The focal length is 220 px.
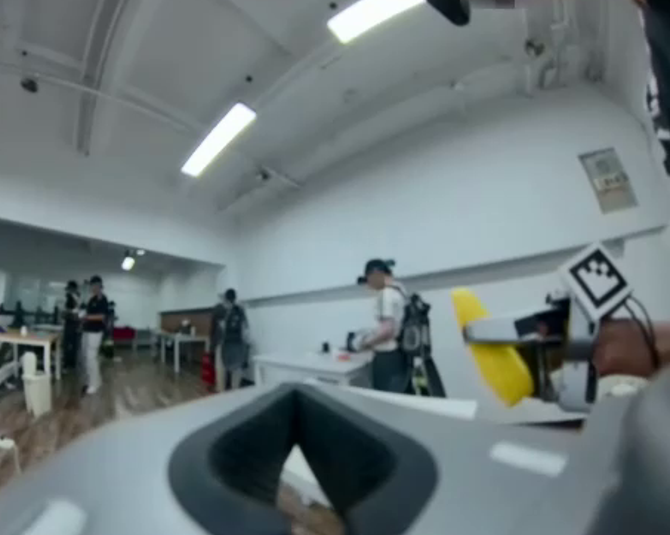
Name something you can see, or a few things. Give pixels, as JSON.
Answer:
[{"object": "corn cob", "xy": [503, 371]}]

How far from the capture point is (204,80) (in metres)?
1.661

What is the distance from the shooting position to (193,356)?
4.512m

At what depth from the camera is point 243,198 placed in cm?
340.7

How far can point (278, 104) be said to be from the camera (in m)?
2.065

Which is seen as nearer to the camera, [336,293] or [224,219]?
[336,293]

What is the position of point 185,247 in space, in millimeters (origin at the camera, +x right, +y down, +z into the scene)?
(-2370, -338, 3058)

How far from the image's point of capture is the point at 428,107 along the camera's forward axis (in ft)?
6.696

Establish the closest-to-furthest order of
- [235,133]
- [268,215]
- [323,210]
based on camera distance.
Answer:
[235,133] → [323,210] → [268,215]

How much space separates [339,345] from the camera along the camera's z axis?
8.416 feet

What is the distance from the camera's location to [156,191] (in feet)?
8.902

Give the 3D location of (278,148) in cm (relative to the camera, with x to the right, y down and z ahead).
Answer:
(-69.9, -159.1, 268.9)

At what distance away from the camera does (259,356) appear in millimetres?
1946

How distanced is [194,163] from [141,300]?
18.867 ft

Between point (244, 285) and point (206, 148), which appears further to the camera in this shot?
point (244, 285)

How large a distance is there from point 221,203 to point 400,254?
320.6cm

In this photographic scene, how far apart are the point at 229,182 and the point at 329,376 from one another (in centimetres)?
323.4

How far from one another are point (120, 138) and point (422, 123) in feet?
12.437
